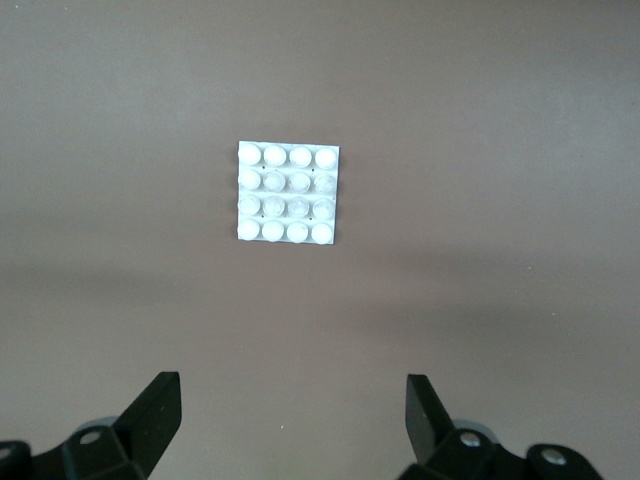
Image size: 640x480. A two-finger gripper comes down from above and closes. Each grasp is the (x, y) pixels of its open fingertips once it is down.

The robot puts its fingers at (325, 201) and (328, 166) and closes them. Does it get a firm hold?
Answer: Yes

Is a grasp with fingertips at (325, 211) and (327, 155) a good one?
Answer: Yes

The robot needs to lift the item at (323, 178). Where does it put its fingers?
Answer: [[322, 209], [325, 157]]

